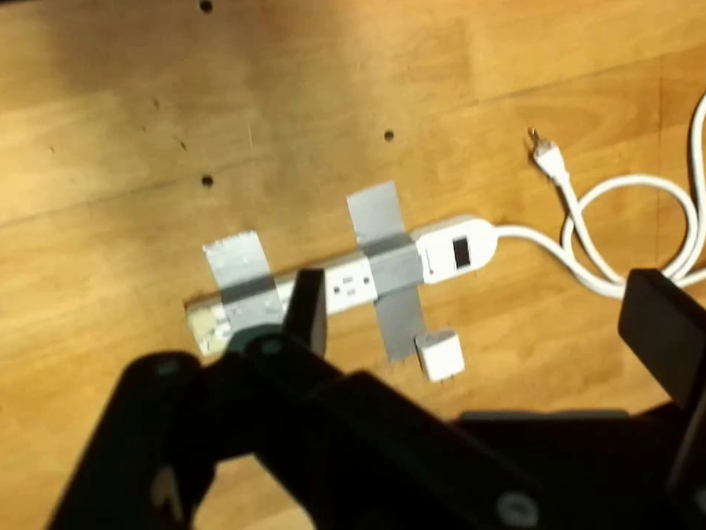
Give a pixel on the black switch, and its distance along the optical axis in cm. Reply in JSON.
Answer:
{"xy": [462, 252], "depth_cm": 49.6}

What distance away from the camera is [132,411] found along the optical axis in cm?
9.3

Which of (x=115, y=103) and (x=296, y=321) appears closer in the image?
(x=296, y=321)

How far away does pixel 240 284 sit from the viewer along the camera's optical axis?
470mm

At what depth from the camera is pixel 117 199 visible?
42.8 cm

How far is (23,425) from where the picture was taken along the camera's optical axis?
1.535 feet

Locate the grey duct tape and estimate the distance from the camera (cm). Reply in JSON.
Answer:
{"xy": [400, 324], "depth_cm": 51.7}

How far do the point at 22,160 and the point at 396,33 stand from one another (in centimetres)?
29.6

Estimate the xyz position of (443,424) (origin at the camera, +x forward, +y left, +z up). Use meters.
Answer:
(0.087, -0.015, -0.026)

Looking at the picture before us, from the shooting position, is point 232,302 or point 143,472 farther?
point 232,302

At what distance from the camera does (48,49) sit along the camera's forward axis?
38.9 cm

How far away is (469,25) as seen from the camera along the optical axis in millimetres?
441

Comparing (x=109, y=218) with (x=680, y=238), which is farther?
(x=680, y=238)

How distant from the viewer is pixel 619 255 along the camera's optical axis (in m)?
0.544

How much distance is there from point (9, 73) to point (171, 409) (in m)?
0.392

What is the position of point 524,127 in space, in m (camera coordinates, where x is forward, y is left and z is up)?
(0.478, -0.155, 0.123)

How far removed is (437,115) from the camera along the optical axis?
45.9 centimetres

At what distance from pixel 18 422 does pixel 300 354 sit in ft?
1.501

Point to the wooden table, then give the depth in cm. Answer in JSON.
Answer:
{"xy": [98, 146], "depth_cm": 41.4}

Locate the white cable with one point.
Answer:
[697,133]

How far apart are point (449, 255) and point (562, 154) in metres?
0.141

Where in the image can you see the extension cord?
(350,283)
